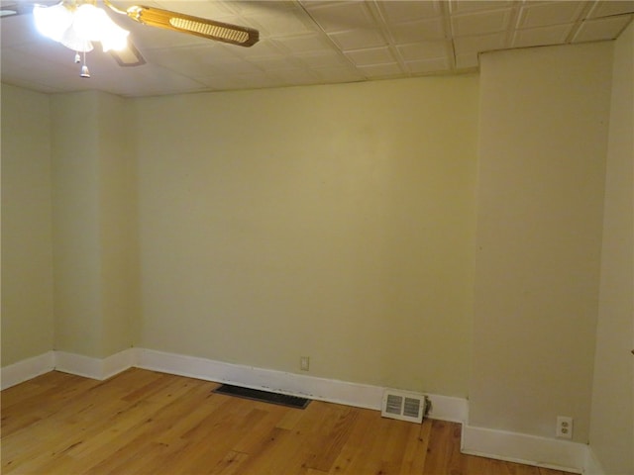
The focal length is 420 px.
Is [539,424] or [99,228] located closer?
[539,424]

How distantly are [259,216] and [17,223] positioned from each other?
1.94 m

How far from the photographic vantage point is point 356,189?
3023 mm

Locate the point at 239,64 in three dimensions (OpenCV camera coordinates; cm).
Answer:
(-49, -110, 263)

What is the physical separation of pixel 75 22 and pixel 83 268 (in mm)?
2475

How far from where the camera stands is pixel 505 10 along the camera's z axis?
6.03 ft

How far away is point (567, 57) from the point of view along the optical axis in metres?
2.25

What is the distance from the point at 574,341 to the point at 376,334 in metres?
1.24

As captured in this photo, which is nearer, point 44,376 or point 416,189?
point 416,189

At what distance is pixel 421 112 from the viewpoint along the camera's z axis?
2842 millimetres

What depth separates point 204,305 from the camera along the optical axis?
11.5 feet

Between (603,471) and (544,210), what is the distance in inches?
53.8

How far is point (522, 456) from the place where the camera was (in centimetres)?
244

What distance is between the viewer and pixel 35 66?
8.98 ft

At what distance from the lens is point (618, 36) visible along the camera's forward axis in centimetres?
209

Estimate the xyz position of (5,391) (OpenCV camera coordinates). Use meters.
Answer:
(-2.43, 1.20, 3.23)

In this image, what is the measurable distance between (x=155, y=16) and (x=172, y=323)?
2.74 m

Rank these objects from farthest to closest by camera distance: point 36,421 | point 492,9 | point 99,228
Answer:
point 99,228
point 36,421
point 492,9

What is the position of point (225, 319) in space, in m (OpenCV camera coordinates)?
(-0.76, 0.68, 3.46)

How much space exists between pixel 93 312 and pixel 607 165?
150 inches

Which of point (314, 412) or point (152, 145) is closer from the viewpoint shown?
point (314, 412)

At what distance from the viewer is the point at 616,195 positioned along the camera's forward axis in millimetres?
2086

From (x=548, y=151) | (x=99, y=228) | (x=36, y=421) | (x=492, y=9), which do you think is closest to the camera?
(x=492, y=9)
